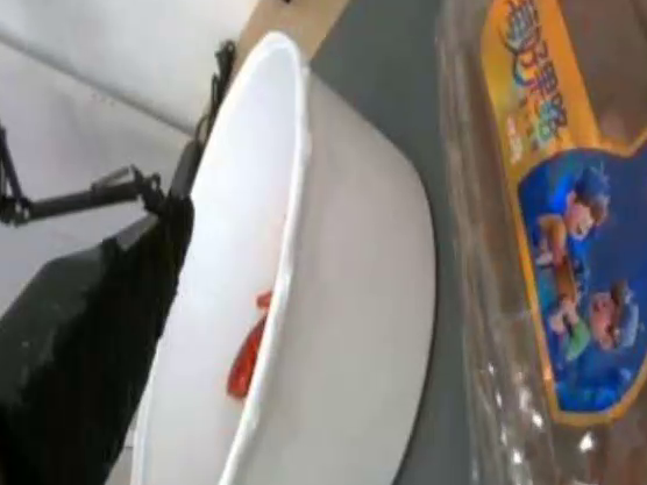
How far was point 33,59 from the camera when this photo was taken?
3.185ft

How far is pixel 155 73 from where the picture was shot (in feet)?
3.27

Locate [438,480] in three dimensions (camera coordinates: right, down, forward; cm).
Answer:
(5.3, 8.2, 26.1)

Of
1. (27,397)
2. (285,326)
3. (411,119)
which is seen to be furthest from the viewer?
(411,119)

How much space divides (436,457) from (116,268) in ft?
0.66

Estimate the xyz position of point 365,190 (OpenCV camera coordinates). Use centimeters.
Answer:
(2.0, -1.8, 25.9)

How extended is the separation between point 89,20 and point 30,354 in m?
0.95

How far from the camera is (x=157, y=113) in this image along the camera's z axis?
1071 mm

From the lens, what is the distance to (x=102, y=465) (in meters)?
0.09

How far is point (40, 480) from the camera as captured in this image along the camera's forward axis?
7.8 cm

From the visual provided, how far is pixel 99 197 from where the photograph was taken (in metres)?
0.91

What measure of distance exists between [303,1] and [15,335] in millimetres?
596

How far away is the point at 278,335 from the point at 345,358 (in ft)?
0.12

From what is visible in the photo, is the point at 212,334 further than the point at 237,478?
Yes

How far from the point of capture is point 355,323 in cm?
23.9

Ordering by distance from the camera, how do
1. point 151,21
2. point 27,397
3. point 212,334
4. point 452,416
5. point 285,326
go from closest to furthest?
point 27,397
point 285,326
point 452,416
point 212,334
point 151,21

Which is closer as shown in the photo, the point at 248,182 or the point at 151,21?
the point at 248,182

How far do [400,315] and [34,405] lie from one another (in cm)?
19.3

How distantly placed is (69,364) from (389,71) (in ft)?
1.09

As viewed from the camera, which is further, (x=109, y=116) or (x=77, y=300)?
(x=109, y=116)

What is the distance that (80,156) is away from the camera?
1.11 metres

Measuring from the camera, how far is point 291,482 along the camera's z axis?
0.24 meters

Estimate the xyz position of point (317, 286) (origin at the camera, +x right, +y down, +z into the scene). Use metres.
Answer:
(-0.002, 0.013, 0.227)
